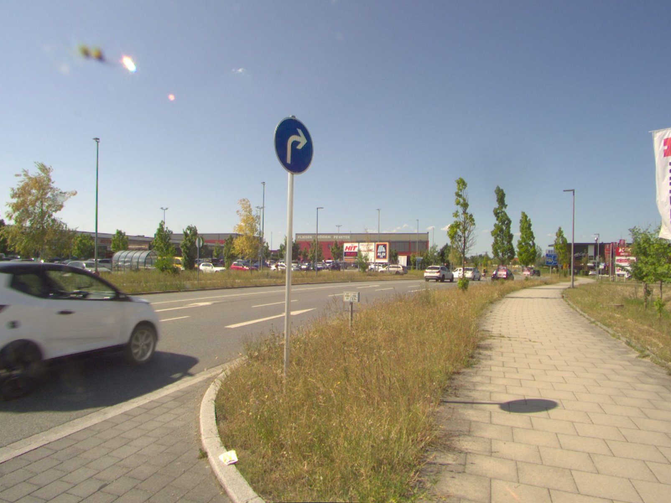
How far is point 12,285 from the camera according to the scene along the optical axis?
5.54m

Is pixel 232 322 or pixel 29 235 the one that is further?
pixel 29 235

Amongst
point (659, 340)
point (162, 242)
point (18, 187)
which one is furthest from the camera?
point (162, 242)

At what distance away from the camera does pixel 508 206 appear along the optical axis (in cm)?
3126

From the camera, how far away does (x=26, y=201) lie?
68.4ft

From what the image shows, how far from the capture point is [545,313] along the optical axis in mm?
13274

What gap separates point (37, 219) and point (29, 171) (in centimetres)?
365

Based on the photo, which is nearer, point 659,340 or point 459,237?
point 659,340

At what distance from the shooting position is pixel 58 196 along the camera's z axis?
22.1 meters

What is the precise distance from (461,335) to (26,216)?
75.5 ft

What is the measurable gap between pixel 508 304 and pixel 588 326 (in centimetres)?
688

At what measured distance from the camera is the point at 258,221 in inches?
1470

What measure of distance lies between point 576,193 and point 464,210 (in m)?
16.4

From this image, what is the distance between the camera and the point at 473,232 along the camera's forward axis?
2029 centimetres

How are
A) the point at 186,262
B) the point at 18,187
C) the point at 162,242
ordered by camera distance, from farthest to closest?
the point at 162,242 > the point at 186,262 > the point at 18,187

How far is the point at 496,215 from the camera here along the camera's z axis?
31584 mm

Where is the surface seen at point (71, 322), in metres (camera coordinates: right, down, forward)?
(-3.30, 0.86, 4.98)

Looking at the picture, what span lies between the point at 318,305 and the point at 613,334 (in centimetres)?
871

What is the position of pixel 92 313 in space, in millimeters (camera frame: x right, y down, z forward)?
(-3209, 786, 5261)

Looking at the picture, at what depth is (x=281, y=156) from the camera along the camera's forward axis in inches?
172

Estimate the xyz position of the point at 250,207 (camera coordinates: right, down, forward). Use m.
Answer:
(-7.86, -3.91, 37.72)

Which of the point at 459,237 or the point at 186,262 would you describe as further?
the point at 186,262

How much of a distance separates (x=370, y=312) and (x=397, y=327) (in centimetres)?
118
